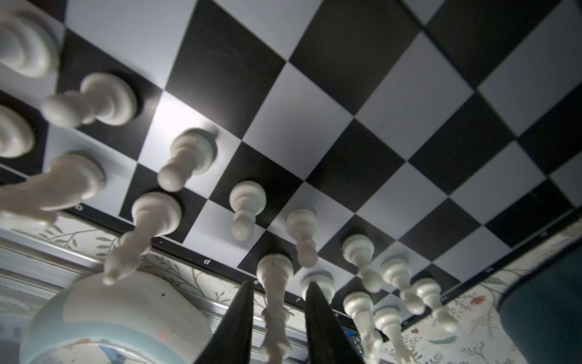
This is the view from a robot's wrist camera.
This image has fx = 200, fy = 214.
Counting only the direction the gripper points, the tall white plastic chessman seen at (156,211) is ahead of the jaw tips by 0.009m.
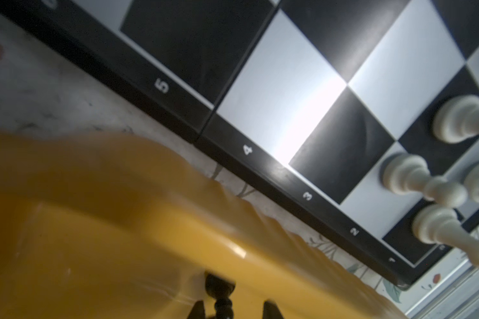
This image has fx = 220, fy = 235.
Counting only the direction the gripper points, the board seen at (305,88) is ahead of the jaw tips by 0.017m.
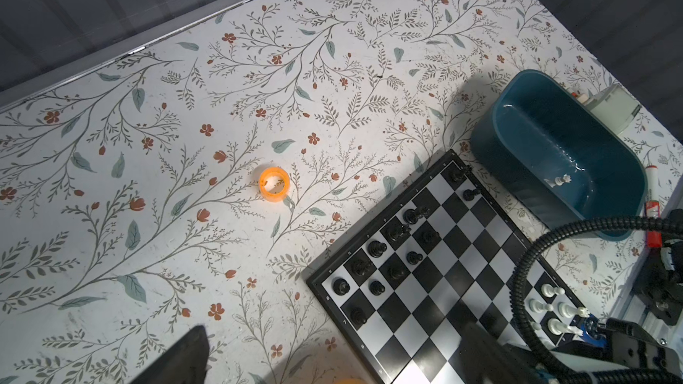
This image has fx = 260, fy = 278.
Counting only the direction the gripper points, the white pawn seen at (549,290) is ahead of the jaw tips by 0.190m.
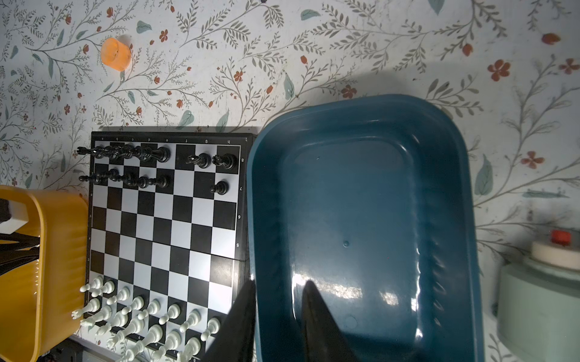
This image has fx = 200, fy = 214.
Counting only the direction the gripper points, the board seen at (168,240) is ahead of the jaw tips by 0.148m.
